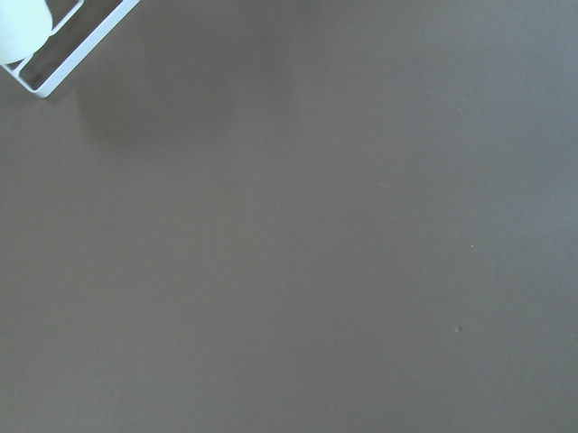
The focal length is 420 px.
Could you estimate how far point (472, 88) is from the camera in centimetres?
36.7

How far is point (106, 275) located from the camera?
1.116 feet

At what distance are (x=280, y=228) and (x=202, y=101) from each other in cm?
12.5

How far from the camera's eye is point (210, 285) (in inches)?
13.47

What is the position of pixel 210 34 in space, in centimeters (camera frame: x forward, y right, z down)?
(35.5, -6.6, -15.6)

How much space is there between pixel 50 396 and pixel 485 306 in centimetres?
36.6

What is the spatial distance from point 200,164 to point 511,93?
27.8cm

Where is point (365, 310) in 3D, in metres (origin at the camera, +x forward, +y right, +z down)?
(0.348, 0.063, 0.076)

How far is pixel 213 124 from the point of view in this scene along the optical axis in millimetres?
350

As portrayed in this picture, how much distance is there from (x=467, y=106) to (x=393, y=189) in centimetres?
10.0

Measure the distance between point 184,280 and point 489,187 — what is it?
271 millimetres

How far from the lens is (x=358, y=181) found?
0.353 meters

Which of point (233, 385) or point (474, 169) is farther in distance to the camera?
point (474, 169)

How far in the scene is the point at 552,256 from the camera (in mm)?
363

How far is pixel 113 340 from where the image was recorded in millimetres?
339

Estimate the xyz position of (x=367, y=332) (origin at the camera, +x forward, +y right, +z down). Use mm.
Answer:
(347, 64, 94)

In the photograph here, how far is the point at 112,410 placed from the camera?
33.8 cm

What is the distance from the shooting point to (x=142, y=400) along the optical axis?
0.339 metres

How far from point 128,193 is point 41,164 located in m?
0.074
